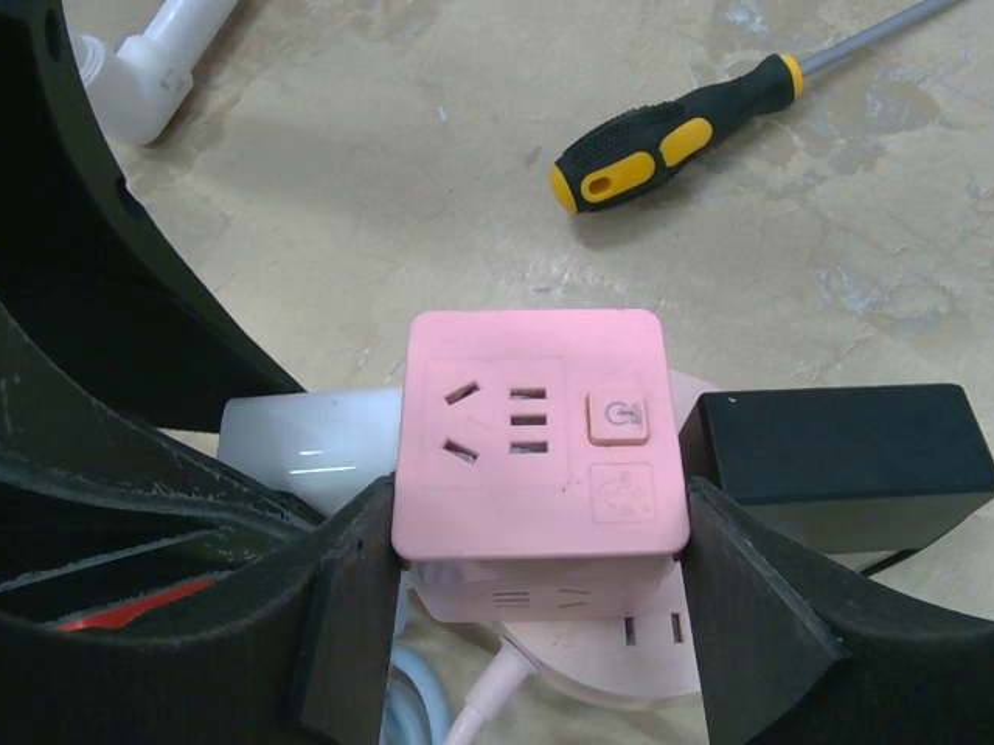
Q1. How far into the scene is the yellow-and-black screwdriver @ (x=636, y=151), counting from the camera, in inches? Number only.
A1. 9.7

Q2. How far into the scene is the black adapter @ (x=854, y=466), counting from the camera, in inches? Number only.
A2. 6.0

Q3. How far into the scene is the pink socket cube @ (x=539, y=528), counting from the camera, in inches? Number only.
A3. 5.2

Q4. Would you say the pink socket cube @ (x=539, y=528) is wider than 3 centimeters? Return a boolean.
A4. True

